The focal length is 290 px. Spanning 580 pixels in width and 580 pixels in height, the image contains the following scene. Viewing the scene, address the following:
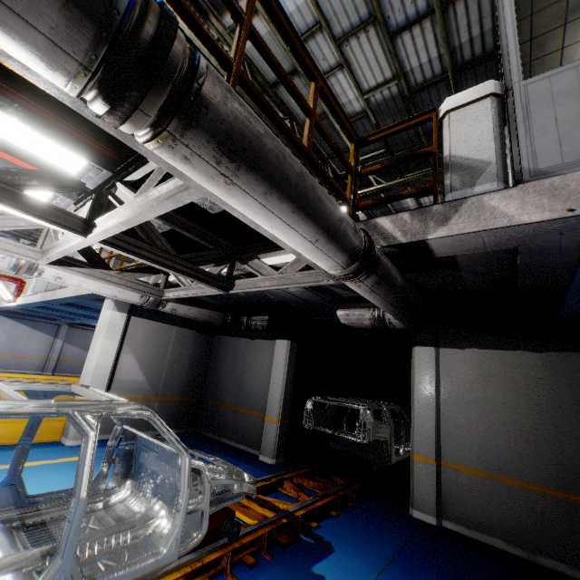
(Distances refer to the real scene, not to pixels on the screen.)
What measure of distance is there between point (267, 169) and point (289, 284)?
2386mm

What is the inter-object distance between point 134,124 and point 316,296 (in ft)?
15.2

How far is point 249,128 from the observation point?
1.46 metres

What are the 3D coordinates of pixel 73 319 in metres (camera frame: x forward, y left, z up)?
(19.05, 14.20, -1.93)

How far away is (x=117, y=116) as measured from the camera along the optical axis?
117 cm

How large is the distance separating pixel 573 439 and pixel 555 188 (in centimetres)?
457

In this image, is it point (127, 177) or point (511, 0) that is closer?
point (127, 177)

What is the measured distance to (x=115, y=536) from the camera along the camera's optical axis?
304 centimetres

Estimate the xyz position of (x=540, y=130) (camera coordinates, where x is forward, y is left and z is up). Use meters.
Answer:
(2.68, -2.32, 1.48)

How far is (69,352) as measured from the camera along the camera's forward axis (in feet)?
73.2

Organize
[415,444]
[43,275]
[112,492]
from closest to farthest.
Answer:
[112,492] < [43,275] < [415,444]

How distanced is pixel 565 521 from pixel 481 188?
5382 mm

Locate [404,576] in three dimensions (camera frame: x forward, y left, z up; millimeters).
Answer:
(3742, -1479, -3701)

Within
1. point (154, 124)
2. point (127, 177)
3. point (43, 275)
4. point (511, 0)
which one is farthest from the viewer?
point (43, 275)

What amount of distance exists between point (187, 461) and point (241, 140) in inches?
119

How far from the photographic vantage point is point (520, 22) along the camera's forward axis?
12.6ft

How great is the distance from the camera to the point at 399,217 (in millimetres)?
3234

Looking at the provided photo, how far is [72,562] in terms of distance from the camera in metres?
2.10

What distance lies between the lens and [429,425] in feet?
19.1

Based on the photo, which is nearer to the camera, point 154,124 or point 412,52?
point 154,124

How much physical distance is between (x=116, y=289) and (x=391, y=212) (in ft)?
34.2

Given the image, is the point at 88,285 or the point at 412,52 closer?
the point at 88,285

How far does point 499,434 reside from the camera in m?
5.21
